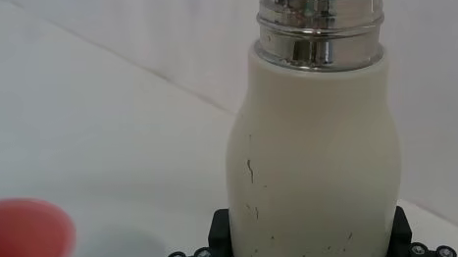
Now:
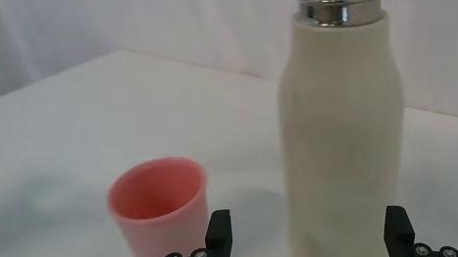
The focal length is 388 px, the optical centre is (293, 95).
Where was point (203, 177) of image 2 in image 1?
[69, 236]
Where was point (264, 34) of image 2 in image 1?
[188, 41]
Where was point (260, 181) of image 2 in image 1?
[143, 222]
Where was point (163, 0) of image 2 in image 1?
out of view
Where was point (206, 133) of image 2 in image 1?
[90, 142]
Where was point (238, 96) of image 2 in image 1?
[141, 101]
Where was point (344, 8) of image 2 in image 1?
moved
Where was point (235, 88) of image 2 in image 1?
[139, 90]
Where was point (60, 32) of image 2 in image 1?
out of view
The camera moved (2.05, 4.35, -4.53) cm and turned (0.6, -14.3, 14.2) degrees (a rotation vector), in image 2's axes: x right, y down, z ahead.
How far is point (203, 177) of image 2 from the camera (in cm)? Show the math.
In image 1: (69, 236)
Lens distortion: small
With the camera's turn undone = (69, 236) rotated by (-0.6, 14.3, -14.2) degrees = (219, 263)
Shift in y = 263 − 177 = 86 px
Pixels from centre = 263 − 95 = 168 px
Depth = (focal length × move down − pixels from centre × move ahead) ÷ shift = (388 × 4.35 − 168 × (-4.53)) ÷ 86 = (1687.8 − (-761.04)) ÷ 86 = 2448.84 ÷ 86 = 28.5 cm
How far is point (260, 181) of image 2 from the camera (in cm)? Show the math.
In image 1: (143, 222)
Lens distortion: small
With the camera's turn undone = (143, 222) rotated by (-0.6, 14.3, -14.2) degrees = (279, 240)
Shift in y = 240 − 181 = 59 px
Pixels from centre = 240 − 95 = 145 px
Depth = (focal length × move down − pixels from centre × move ahead) ÷ shift = (388 × 4.35 − 145 × (-4.53)) ÷ 59 = (1687.8 − (-656.85)) ÷ 59 = 2344.65 ÷ 59 = 39.7 cm
